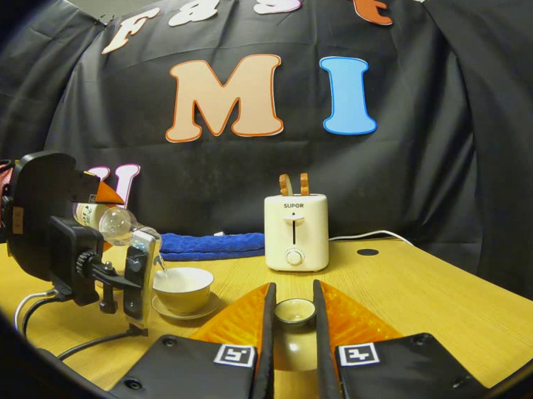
Were this image turned on its side counterclockwise, would the cup be shown above or below the white toaster?

below

Suppose the photo is turned upside down. Does the cup end up nearer the bottom than the white toaster?

no

In this photo, which edge of the cup faces toward the white toaster: right or left?

right

Does the white toaster fail to be nearer the lens than the cup?

yes

Reading the photo row by row from the bottom, which of the cup or the white toaster would you reach first?

the cup

If the camera fired its flash, would the cup catch more of that light than the white toaster?

yes

